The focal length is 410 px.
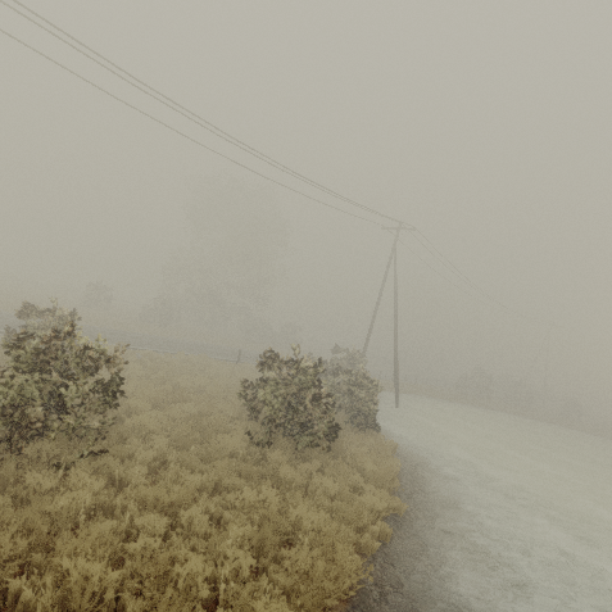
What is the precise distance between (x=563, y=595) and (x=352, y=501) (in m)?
4.27

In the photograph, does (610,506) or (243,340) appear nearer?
(610,506)

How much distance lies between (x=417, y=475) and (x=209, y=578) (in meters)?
9.43

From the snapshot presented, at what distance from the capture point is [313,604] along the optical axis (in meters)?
5.44

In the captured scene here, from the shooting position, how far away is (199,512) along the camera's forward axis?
6.42m

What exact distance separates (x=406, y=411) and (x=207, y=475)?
2076cm

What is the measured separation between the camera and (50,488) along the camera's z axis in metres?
6.56

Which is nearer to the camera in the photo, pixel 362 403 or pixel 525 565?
pixel 525 565

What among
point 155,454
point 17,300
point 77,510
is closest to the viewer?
point 77,510

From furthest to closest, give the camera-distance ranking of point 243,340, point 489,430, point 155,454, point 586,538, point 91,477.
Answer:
point 243,340 → point 489,430 → point 586,538 → point 155,454 → point 91,477

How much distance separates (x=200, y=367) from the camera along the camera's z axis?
21918mm

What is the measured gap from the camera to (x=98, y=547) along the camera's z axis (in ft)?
15.9

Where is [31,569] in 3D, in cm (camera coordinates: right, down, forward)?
(-332, 317, 472)

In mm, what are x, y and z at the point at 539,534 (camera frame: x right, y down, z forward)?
(6101, 6025, 11053)

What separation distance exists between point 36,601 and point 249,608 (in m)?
2.39

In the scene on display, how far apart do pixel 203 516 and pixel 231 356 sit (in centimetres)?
2325

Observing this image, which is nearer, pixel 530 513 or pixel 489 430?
pixel 530 513

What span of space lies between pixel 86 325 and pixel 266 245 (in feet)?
81.0

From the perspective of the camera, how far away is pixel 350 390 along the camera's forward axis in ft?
51.3

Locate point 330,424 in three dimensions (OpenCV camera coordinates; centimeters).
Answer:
(66, 340, 1174)

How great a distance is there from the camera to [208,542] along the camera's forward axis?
6213 millimetres
